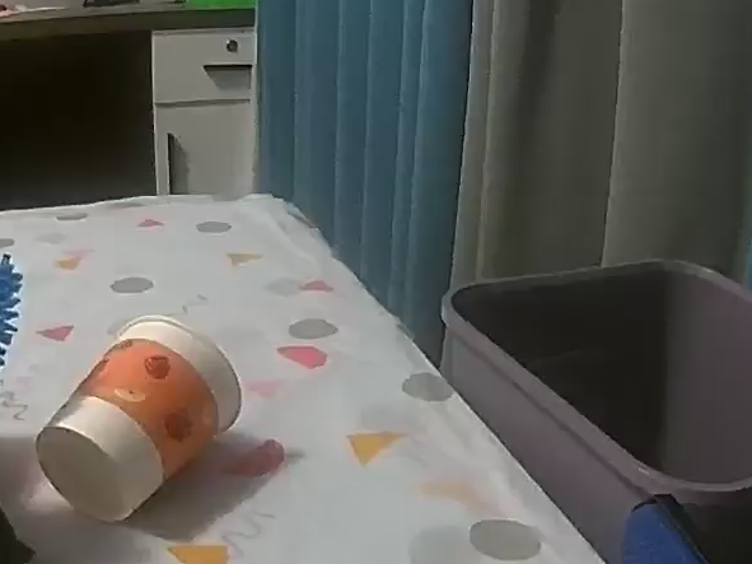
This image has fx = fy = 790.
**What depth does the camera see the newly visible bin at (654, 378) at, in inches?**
21.3 inches

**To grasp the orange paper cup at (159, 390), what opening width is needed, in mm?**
59 millimeters

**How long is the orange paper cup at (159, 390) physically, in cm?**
9.9 centimeters

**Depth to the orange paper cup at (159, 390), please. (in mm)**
344 millimeters

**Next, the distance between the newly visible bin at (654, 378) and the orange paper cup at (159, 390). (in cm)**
38.2 centimeters

